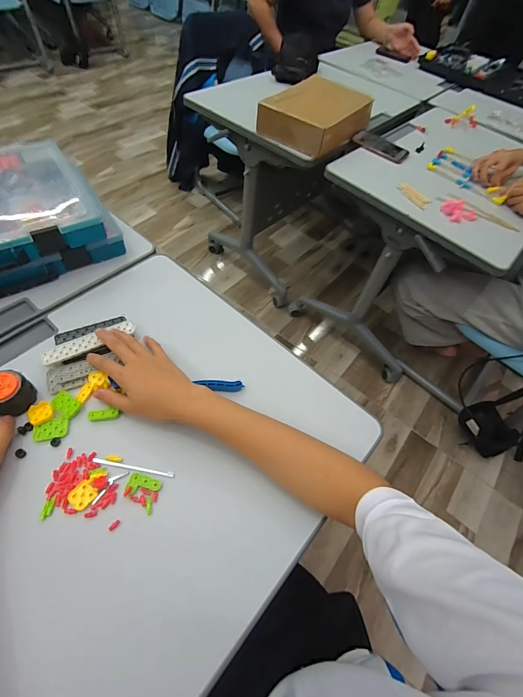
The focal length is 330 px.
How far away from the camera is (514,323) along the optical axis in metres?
0.90

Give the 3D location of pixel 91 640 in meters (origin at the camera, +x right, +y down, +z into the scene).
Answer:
(-0.165, 0.283, 0.316)

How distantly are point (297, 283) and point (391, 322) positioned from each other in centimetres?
44.4

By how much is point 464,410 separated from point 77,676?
1187mm

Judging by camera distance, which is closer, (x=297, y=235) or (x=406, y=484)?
(x=406, y=484)

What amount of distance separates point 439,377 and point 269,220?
3.033ft

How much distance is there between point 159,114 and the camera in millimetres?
2205

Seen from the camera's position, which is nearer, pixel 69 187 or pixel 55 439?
pixel 55 439

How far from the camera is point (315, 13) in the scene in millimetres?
1532

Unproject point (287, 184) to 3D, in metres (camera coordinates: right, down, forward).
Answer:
(0.101, -0.627, 1.245)

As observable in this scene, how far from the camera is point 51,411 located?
0.42 meters

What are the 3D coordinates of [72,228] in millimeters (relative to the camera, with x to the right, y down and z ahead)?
(-294, -186, 507)

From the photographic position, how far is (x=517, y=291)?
908 mm

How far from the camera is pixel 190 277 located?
0.57 meters

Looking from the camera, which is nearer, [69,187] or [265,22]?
[69,187]

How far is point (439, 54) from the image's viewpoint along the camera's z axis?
4.474 feet

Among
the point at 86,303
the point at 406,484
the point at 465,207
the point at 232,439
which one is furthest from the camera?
the point at 406,484

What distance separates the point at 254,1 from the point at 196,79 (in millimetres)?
395

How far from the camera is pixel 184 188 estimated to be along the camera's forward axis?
1824 millimetres

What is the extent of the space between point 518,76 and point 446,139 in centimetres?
74.1

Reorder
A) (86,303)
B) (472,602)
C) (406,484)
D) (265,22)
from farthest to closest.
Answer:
(265,22) > (406,484) > (86,303) > (472,602)

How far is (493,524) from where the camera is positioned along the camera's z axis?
3.375ft

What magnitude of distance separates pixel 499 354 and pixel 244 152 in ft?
3.30
